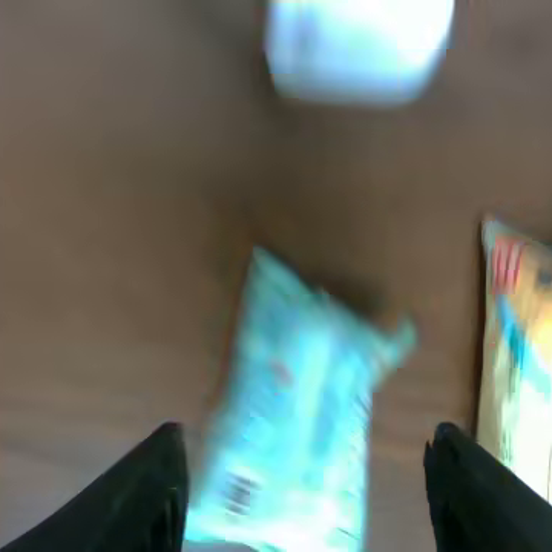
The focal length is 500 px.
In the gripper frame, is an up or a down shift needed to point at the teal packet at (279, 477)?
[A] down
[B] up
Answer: [A]
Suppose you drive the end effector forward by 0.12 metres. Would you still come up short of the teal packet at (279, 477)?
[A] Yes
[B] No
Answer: [B]
